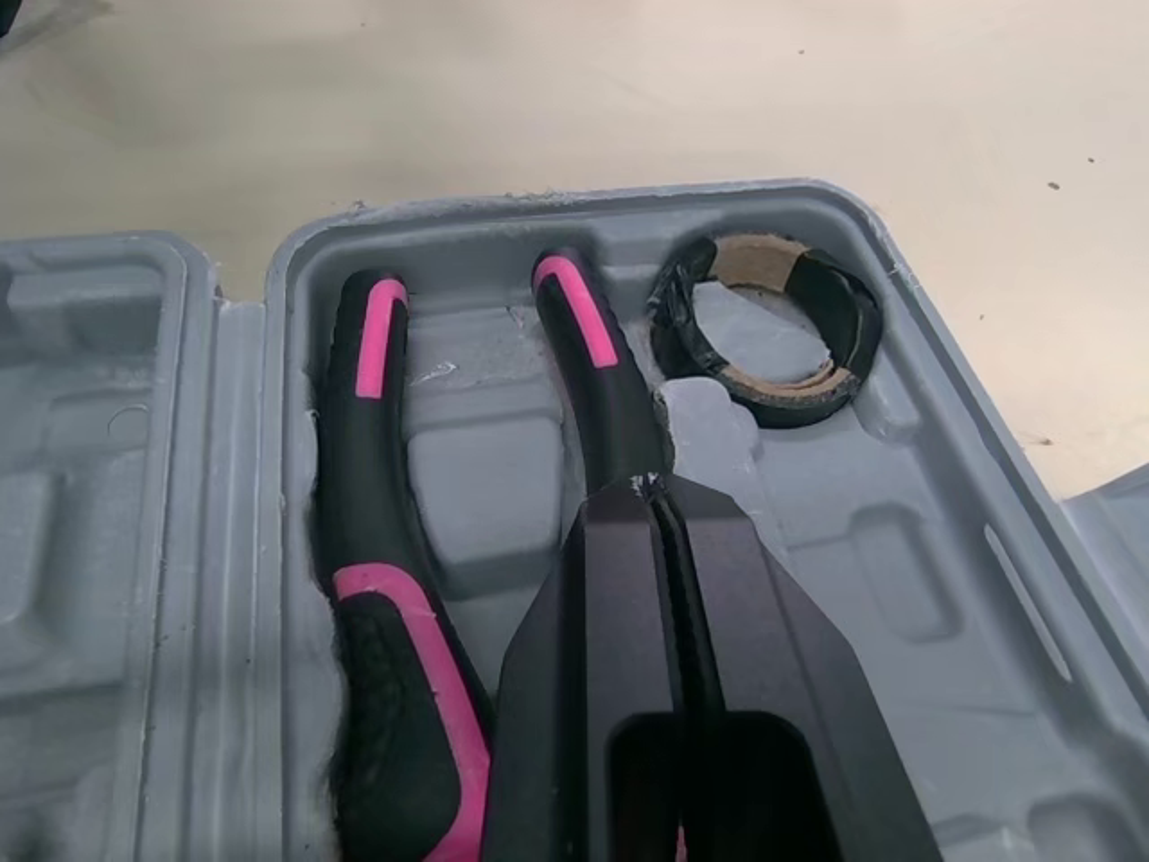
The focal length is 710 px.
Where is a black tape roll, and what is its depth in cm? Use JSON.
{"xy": [763, 261], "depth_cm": 14.5}
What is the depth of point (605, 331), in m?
0.12
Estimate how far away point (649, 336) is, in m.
0.14
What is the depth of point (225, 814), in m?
0.09
